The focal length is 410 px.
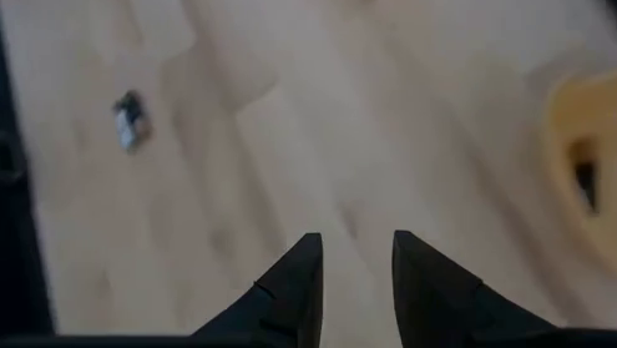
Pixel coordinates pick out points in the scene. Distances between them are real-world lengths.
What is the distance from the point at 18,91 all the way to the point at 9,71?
3.1 centimetres

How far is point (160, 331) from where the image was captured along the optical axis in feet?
0.928

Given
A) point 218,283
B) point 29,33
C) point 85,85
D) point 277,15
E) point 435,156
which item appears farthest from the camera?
point 29,33

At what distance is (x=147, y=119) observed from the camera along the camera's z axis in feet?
1.101

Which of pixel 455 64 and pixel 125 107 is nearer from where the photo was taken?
pixel 455 64

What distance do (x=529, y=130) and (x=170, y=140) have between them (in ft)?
0.833

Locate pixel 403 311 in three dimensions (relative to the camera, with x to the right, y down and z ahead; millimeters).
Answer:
(22, 31, 92)

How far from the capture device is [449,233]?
0.778ft

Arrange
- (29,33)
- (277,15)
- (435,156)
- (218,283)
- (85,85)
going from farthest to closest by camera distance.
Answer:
(29,33) → (85,85) → (277,15) → (218,283) → (435,156)

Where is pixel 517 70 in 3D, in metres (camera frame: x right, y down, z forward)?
(0.129, -0.064, 0.248)

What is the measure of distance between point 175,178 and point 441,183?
0.194 metres

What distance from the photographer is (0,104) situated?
15.80 inches

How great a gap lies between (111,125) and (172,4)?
0.392ft

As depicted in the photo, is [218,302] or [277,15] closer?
[218,302]

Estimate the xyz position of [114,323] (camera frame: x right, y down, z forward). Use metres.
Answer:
(-0.143, 0.110, 0.297)

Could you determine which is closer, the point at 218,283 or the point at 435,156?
the point at 435,156

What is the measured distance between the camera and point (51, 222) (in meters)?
0.343

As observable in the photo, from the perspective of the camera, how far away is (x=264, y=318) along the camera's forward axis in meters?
0.061

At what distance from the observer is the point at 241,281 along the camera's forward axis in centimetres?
27.2

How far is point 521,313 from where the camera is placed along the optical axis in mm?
62

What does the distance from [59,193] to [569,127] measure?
0.385 m

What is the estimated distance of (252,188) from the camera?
0.287 metres

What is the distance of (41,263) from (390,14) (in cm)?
34.0
